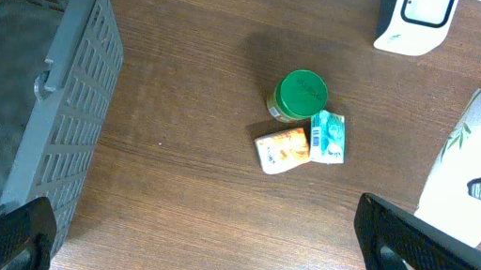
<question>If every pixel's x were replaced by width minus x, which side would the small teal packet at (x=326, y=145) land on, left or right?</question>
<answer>Left</answer>
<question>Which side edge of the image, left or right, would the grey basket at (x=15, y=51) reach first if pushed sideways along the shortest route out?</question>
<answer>Left</answer>
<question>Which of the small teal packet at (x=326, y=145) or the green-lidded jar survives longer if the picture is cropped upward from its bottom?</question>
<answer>The green-lidded jar</answer>
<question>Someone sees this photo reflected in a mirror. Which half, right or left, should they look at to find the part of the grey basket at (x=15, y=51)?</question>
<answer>Right</answer>
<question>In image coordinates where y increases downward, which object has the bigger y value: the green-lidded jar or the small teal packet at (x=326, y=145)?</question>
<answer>The small teal packet</answer>
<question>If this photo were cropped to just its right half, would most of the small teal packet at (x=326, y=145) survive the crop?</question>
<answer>Yes</answer>
